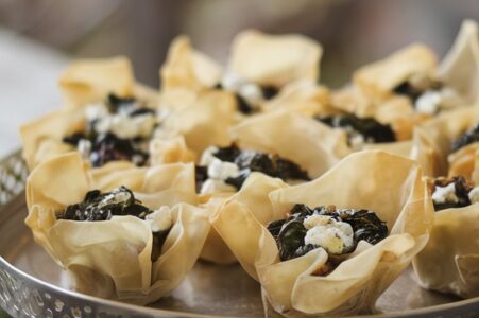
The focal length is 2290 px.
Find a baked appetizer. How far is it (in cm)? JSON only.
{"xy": [331, 234], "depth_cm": 82.5}
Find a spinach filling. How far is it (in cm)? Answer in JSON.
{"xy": [329, 221], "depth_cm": 83.5}
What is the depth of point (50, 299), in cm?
80.6
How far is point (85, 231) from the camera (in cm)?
82.7
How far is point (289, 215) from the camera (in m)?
0.852
